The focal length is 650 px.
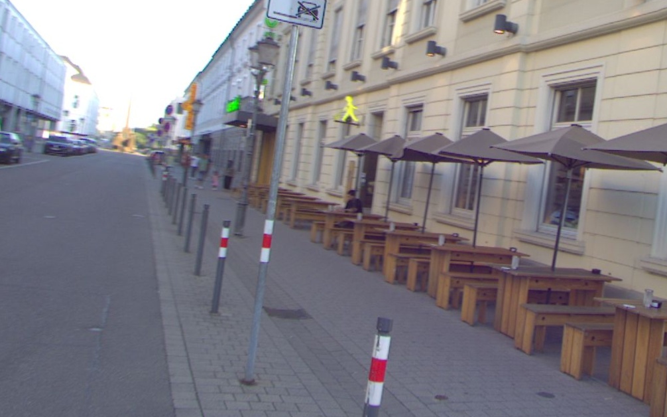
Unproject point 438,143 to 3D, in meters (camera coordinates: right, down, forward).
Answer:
(1.80, -1.07, 11.00)

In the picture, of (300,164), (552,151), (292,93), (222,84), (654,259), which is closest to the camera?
(552,151)

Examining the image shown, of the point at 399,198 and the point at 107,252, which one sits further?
the point at 399,198

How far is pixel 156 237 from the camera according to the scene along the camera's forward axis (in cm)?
1322

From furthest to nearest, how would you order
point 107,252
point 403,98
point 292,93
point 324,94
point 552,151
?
point 292,93 → point 324,94 → point 403,98 → point 107,252 → point 552,151

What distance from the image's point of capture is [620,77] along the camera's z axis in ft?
27.1

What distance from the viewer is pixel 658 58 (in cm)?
758

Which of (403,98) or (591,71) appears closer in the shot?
(591,71)

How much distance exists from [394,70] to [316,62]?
8.97 metres

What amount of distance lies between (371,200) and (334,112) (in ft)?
15.1

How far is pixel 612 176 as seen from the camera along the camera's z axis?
819cm

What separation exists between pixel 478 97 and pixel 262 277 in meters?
5.14

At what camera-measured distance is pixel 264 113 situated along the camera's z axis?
3518 cm

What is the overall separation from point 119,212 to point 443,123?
8608 millimetres

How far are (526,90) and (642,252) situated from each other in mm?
3760

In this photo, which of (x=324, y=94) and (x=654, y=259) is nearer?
(x=654, y=259)

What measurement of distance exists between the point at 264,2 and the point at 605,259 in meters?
5.87

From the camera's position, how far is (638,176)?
776 centimetres

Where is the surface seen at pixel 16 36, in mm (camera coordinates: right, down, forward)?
(-27989, -14910, 62366)

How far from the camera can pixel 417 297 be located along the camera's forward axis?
958 cm

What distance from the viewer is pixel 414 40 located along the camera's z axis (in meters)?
15.1

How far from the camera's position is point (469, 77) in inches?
485

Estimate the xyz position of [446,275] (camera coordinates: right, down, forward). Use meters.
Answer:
(1.55, 0.87, 8.80)
